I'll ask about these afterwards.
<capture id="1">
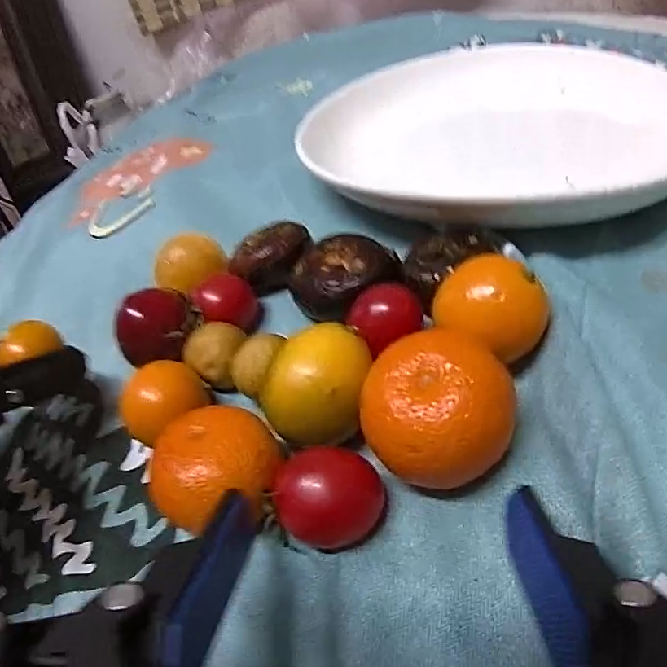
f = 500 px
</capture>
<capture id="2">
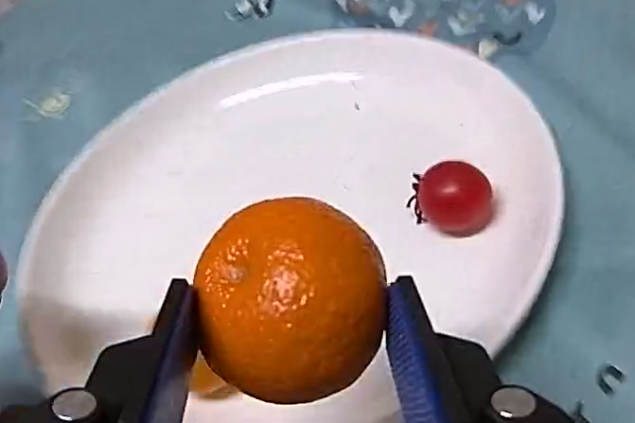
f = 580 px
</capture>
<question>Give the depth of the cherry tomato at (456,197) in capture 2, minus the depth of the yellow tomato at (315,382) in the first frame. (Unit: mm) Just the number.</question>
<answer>78</answer>
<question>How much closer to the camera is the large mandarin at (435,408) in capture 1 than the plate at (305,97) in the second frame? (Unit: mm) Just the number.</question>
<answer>213</answer>
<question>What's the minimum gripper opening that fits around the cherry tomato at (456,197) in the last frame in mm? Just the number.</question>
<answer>34</answer>
